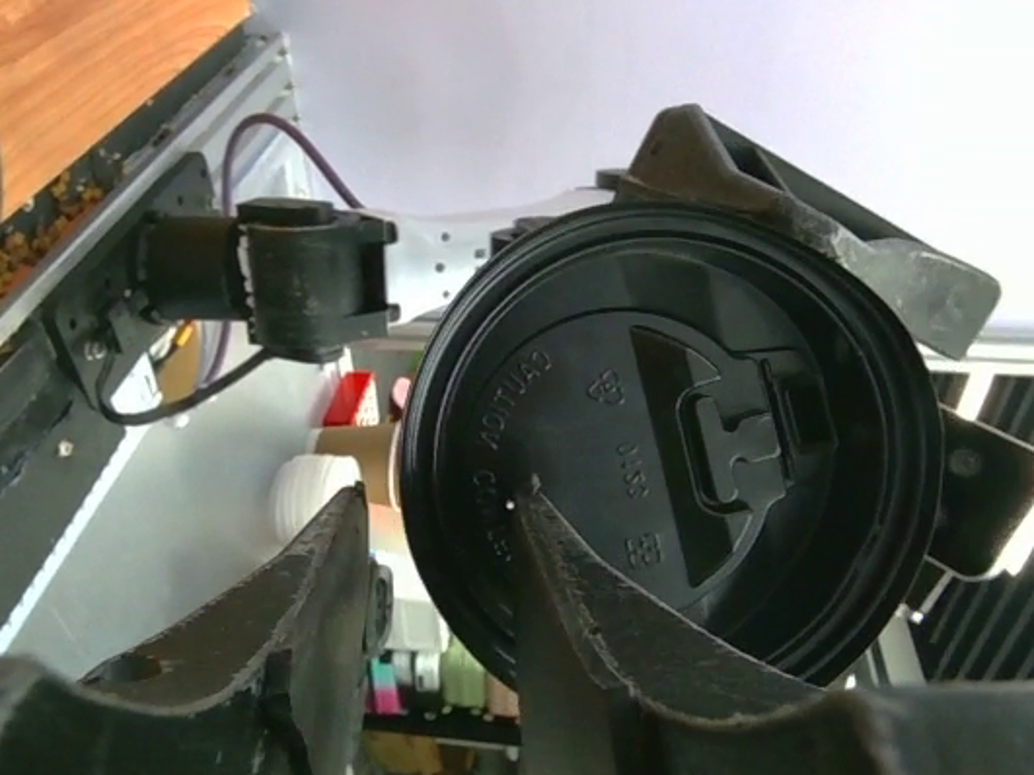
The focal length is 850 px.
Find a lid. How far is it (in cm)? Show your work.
Location: (670, 369)
Edges: (403, 443), (939, 439)
Apparent span = sqrt((939 - 403)^2 + (443 - 439)^2) = 536 px
Physical span ≈ 9.3 cm
Distance = focal length * physical span / apparent span = 850 * 9.3 / 536 = 14.7 cm
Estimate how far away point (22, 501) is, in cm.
41.0
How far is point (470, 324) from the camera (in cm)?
14.2
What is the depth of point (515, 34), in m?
0.690
